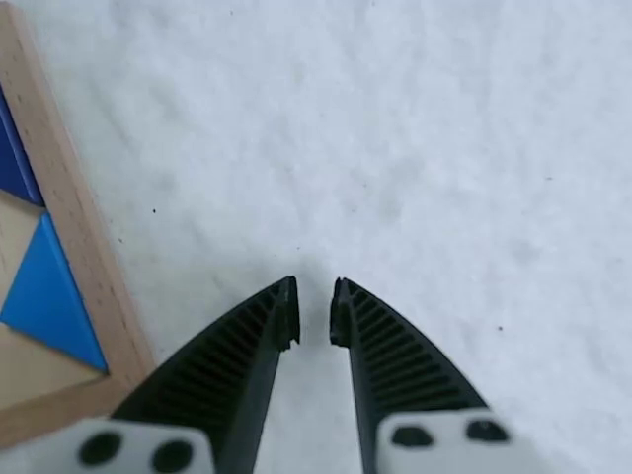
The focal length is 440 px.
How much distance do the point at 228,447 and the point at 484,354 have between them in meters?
0.090

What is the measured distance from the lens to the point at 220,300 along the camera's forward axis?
0.453 ft

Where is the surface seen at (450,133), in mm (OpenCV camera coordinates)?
(39, -32, 138)

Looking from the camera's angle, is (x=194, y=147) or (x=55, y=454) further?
(x=194, y=147)

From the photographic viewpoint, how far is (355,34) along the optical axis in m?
0.138

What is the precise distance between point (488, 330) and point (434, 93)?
7.5 cm

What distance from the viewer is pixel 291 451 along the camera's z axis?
0.453 ft

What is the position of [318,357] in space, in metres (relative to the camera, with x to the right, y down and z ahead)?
(-0.002, 0.037, 0.138)

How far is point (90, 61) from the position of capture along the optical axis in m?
0.138

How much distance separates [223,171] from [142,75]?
1.52 inches

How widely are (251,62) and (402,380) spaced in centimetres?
10.3

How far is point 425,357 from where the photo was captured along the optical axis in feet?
0.327

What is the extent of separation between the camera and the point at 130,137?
0.138m

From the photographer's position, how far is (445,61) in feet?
0.453

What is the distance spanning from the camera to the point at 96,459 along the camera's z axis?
6.9 centimetres

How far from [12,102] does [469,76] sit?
0.136m

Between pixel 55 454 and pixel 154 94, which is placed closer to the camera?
pixel 55 454

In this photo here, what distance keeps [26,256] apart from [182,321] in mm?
47

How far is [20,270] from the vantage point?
0.419ft

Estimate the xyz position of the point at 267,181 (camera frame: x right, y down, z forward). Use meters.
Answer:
(-0.018, -0.017, 0.138)
